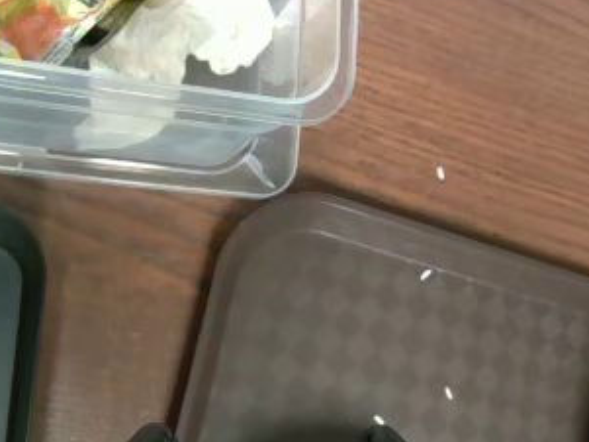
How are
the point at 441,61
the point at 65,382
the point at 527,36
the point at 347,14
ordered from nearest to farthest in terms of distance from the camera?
the point at 347,14 → the point at 65,382 → the point at 441,61 → the point at 527,36

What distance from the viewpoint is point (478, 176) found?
344 mm

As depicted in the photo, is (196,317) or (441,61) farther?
(441,61)

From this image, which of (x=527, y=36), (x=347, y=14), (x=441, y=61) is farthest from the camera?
(x=527, y=36)

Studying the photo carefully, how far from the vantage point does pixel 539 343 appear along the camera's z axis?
0.334m

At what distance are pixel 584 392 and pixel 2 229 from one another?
0.297 m

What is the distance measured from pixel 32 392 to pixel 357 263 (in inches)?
6.07

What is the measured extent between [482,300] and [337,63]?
0.168 m

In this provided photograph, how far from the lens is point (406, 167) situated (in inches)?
12.98

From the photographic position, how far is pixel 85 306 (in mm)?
263

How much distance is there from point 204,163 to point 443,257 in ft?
0.414

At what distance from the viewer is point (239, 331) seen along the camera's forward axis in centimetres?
28.1

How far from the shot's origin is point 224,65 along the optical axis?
284 mm

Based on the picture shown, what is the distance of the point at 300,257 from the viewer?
297 millimetres

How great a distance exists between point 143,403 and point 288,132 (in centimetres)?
14.0

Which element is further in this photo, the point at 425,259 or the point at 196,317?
the point at 425,259

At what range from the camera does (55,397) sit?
0.828 feet

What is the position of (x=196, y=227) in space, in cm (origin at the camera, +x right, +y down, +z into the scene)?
(-4.4, 0.3, 28.5)

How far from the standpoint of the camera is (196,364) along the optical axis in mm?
271

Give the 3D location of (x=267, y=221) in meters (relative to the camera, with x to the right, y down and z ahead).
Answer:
(-0.013, 0.001, 0.292)

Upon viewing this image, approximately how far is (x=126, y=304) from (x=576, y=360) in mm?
235

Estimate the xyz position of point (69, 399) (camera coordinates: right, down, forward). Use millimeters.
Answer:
(-92, 73, 254)

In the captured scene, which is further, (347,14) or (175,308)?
(175,308)
